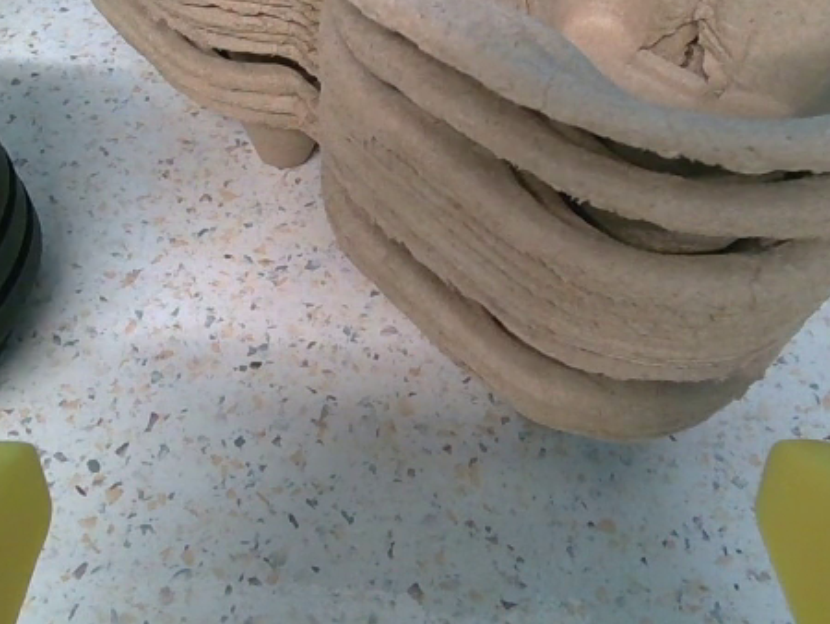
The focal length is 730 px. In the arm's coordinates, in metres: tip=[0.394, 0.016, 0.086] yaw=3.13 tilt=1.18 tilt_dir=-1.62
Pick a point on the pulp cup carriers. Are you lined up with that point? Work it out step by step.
Pulp cup carriers: pixel (591, 185)
Spot straight below the gripper: (368, 615)
Error right in the picture: about 0.023 m
Error up in the picture: about 0.028 m
Picture right, in the arm's axes = (cos(yaw), sin(yaw)) = (cos(3.13), sin(3.13)) = (-1.000, 0.012)
Picture up, in the arm's axes = (-sin(yaw), cos(yaw)) = (-0.012, -1.000)
Move = error right * picture right + error up * picture up = 0.023 * (-1.000, 0.012) + 0.028 * (-0.012, -1.000) = (-0.023, -0.028) m
Target = tip + move = (0.394, 0.016) + (-0.023, -0.028) = (0.371, -0.012) m
Length of the move = sqrt((-0.023)^2 + (-0.028)^2) = 0.036 m
Lined up (within 0.02 m)? 0.036 >= 0.02, so no
